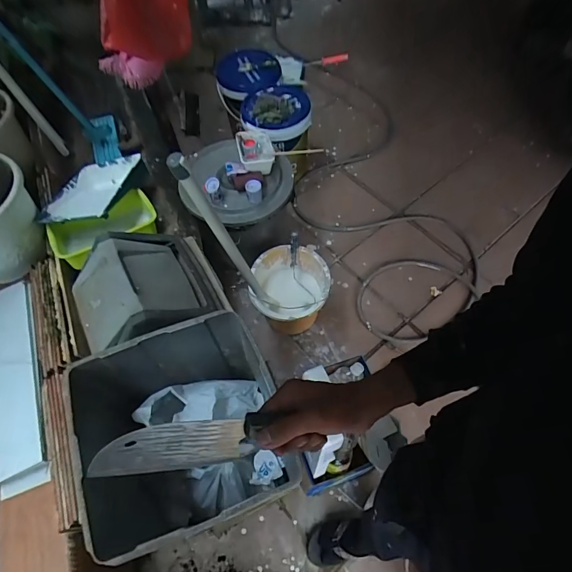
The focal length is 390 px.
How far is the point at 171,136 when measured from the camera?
176.7 cm

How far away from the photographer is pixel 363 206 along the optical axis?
1709mm

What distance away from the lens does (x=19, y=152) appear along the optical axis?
140.9 centimetres

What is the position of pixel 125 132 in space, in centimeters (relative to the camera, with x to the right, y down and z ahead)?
(-65.2, -62.2, 159.8)

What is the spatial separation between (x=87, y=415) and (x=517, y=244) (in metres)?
1.65

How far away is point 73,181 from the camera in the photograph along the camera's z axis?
1420mm

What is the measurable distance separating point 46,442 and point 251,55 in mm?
1601

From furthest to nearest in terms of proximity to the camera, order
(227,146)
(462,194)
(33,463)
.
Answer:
(462,194)
(227,146)
(33,463)

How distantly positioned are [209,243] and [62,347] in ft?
1.94

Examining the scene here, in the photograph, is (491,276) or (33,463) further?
(491,276)

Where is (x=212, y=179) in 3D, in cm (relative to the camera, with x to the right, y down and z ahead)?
(-23.4, -34.0, 126.2)

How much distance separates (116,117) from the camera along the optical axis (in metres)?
1.62

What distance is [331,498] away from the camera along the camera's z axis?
123.2cm

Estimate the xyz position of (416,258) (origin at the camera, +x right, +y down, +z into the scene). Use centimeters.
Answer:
(53.6, -11.3, 161.9)

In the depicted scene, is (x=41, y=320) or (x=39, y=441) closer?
(x=39, y=441)

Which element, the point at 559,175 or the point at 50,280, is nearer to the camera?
the point at 50,280

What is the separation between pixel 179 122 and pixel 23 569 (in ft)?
5.75

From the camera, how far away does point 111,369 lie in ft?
2.35

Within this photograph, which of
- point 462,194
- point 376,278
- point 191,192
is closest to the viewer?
point 191,192

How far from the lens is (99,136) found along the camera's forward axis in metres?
1.60

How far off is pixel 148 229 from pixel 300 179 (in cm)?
76.0

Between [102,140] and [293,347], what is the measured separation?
1142 mm

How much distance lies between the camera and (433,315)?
1499mm
